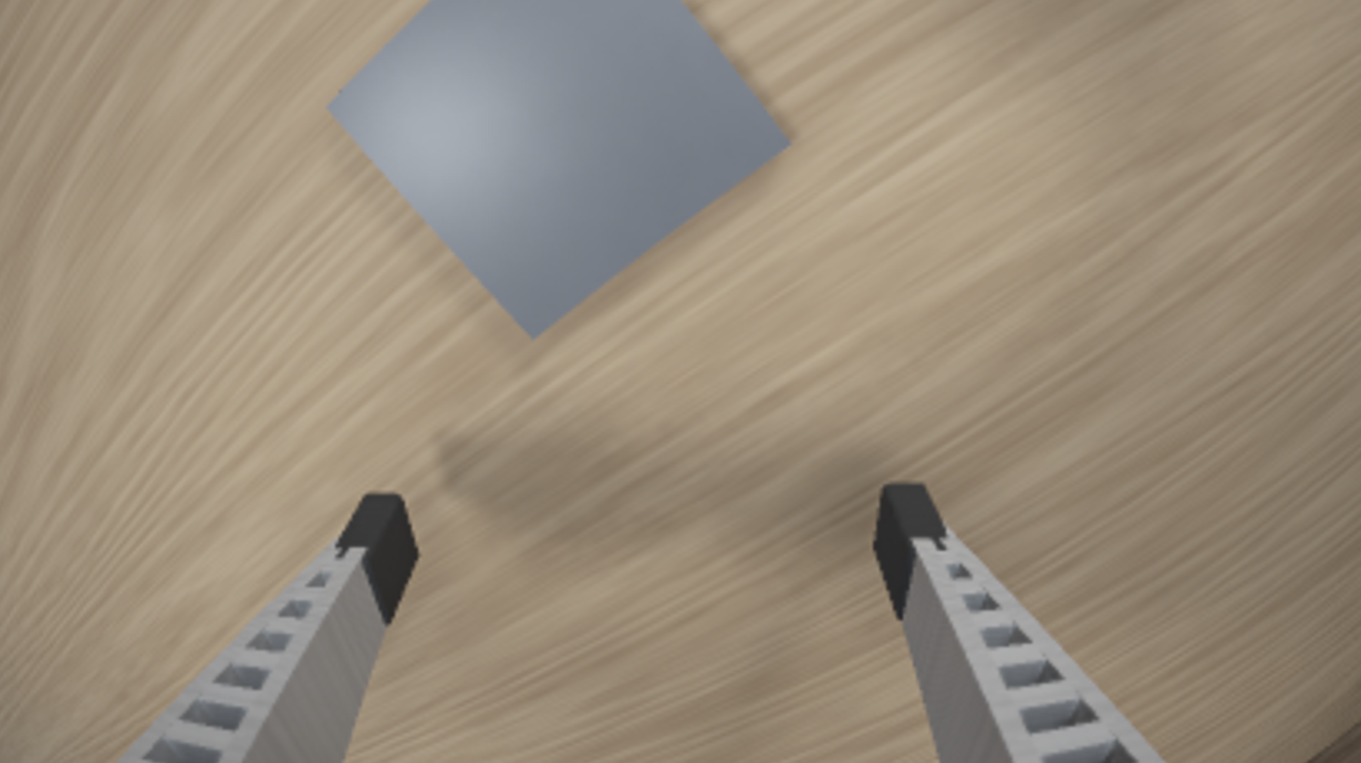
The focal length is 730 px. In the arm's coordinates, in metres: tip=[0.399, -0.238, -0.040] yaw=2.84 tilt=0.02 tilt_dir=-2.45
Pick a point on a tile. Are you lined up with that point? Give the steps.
Tile: at (556, 111)
Going straight down, the gripper lands at: (643, 459)
Offset right in the image ≈ -0.012 m
Offset up in the image ≈ 0.071 m
Image right, in the arm's axes = (cos(yaw), sin(yaw)) = (cos(2.84), sin(2.84)) = (-0.955, 0.297)
Image up, in the arm's axes = (-sin(yaw), cos(yaw)) = (-0.297, -0.955)
Move = offset right · image right + offset up · image up = -0.012 · (-0.955, 0.297) + 0.071 · (-0.297, -0.955) = (-0.010, -0.071) m
Goal = tip + move = (0.399, -0.238) + (-0.010, -0.071) = (0.389, -0.309) m
Distance to move = √((-0.010)² + (-0.071)²) = 0.072 m
Lined up (within 0.02 m)? 0.072 ≥ 0.02, so no
